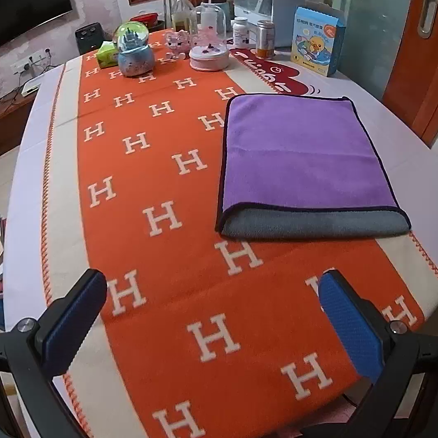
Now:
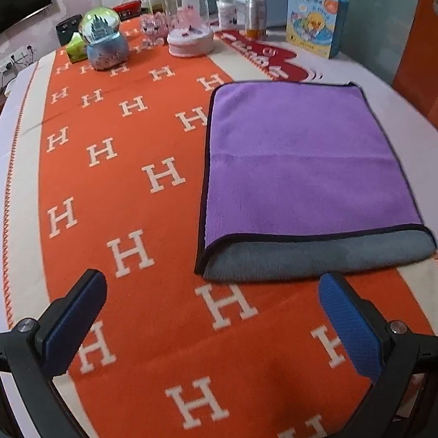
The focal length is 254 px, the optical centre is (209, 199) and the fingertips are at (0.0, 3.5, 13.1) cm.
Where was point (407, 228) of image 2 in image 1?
[384, 209]
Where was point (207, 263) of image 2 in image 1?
[224, 223]
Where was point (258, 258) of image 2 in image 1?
[264, 221]
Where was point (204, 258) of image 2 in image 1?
[223, 219]
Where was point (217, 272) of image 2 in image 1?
[232, 230]
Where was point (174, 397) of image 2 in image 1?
[194, 331]
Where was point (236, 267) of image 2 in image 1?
[247, 227]
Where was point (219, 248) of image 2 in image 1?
[234, 212]
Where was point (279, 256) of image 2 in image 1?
[280, 221]
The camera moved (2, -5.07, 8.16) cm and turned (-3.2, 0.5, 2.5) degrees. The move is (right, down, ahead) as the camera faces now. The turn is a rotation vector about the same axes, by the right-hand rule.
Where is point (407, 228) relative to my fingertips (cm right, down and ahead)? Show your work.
Match in image 1: (384, 209)
Lens distortion: too large to triangulate
Depth by eye: about 24.1 cm
Right of the camera: about 24.3 cm
Down from the camera: about 3.5 cm
Offset = (right, down, depth) - fingertips = (24.3, 3.5, 24.1) - (0.0, 3.5, 13.1) = (24.3, 0.0, 11.0) cm
Between the fingers? no
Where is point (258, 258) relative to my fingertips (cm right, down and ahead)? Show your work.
Match in image 1: (264, 221)
Lens distortion: small
With the camera's turn undone = (264, 221) rotated by (3.2, -0.5, -2.5) degrees = (262, 204)
Disparity in y = 204 - 258 = -54 px
Pixels from centre = 204 - 199 = 5 px
Depth = (focal length * move down - pixels from centre * move ahead) / disparity = (254 * (-5.07) - 5 * 8.16) / (-54) = (-1287.78 - 40.8) / (-54) = -1328.58 / (-54) = 24.6 cm
Right of the camera: about 4.9 cm
Down from the camera: about 5.9 cm
Offset = (right, down, depth) - fingertips = (4.9, 5.9, 24.6) - (0.0, 3.5, 13.1) = (4.9, 2.4, 11.5) cm
Between the fingers? no
